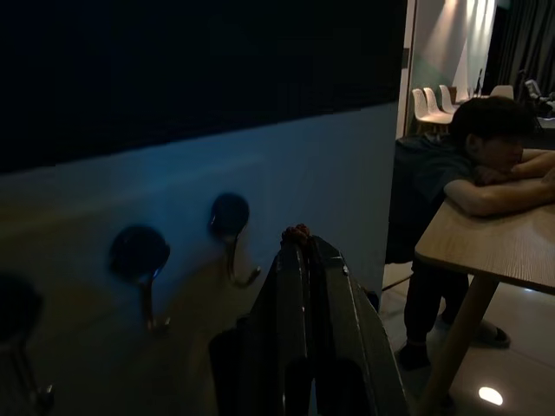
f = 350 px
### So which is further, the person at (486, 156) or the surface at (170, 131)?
the person at (486, 156)

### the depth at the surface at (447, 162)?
around 38.8 inches

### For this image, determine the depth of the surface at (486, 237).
around 28.9 inches

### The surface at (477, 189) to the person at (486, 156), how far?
around 8.3 inches

